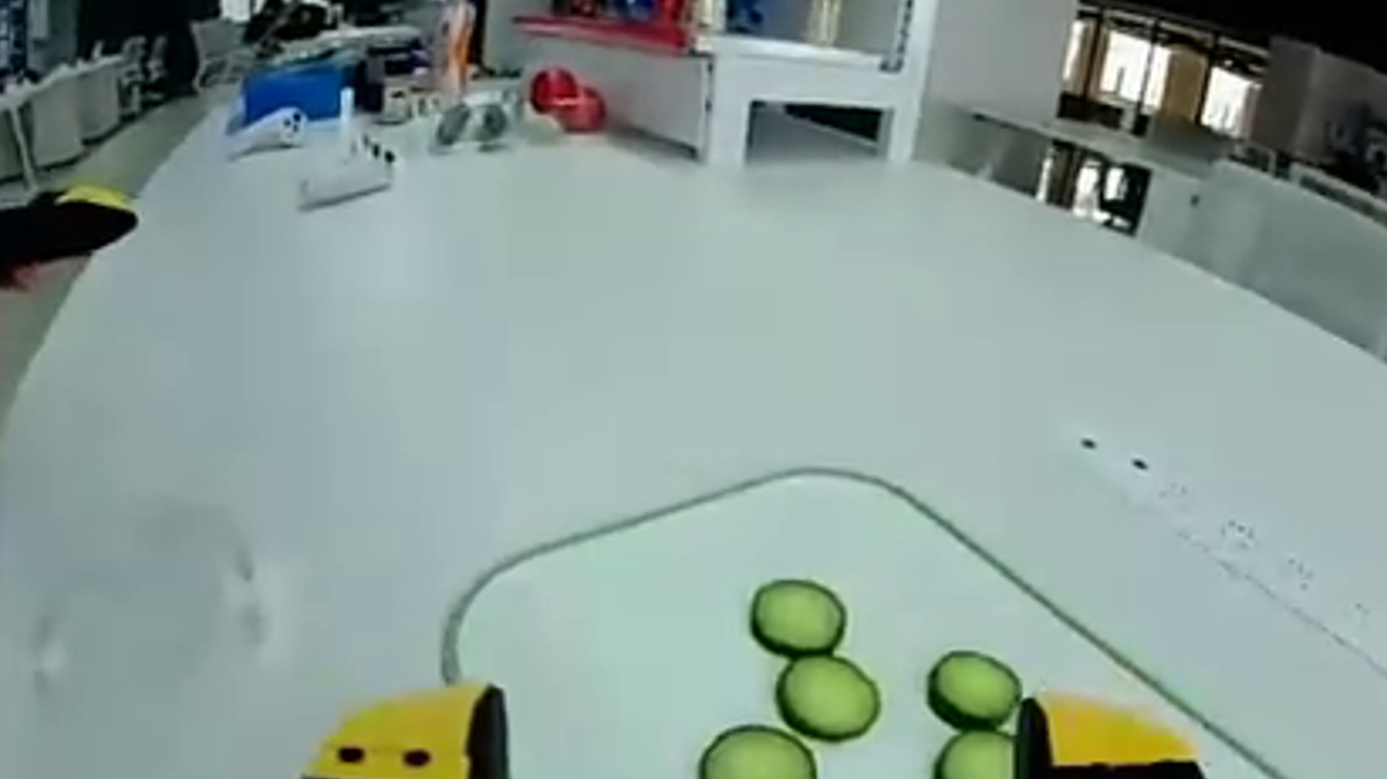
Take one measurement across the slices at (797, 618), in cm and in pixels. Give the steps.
Physical size ≈ 3.2 cm
Opposite edges: (750, 618), (845, 618)
Size in the image = 845 - 750 = 95 px
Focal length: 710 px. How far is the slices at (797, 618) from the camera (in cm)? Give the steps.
Distance = focal length × physical size / size in the image = 710 × 3.2 / 95 = 23.9 cm
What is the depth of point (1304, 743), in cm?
18.7
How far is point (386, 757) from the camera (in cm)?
7.0
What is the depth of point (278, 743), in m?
0.154
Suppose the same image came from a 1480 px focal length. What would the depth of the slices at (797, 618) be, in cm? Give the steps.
Distance = focal length × physical size / size in the image = 1480 × 3.2 / 95 = 49.9 cm
